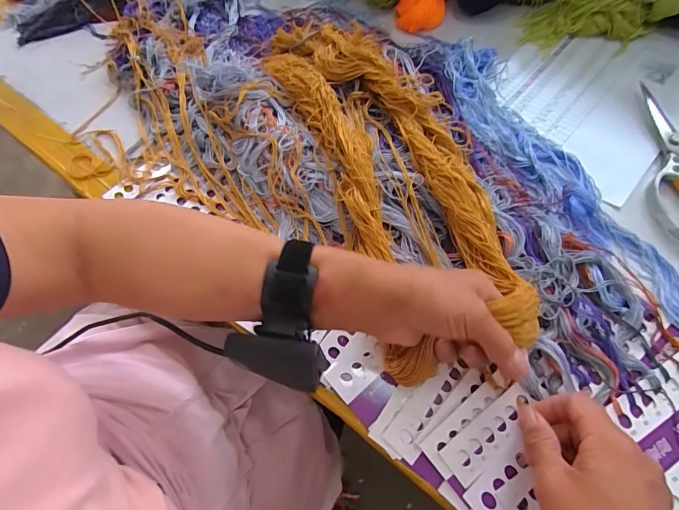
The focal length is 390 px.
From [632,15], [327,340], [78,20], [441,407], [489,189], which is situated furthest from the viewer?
[78,20]

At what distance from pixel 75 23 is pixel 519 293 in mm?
749

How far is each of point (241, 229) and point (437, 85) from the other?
0.32 metres

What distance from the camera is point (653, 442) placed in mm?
304

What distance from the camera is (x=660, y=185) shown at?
406 millimetres

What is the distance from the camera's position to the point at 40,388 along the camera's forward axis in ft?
0.65

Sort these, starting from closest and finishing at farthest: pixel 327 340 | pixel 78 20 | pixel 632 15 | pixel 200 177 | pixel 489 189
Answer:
pixel 327 340 → pixel 489 189 → pixel 200 177 → pixel 632 15 → pixel 78 20

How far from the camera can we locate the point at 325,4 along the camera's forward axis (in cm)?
58.9

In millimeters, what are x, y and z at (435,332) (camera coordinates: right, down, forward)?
(67, 54, 276)

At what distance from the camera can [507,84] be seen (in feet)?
1.61

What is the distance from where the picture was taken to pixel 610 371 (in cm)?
32.4

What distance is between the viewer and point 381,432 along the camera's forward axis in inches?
12.44

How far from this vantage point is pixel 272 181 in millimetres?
413

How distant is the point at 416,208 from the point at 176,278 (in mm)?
232

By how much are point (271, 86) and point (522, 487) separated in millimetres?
463

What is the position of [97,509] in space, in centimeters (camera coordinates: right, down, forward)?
(-12.0, 12.7, 19.5)

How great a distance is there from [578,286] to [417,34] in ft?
1.33

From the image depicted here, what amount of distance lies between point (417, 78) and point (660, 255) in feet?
1.03

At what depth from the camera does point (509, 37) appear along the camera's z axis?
0.53 m

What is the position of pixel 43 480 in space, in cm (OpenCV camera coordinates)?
(-13.4, 10.2, 17.8)

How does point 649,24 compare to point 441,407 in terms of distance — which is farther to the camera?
point 649,24

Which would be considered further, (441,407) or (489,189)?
(489,189)

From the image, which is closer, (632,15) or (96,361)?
(96,361)
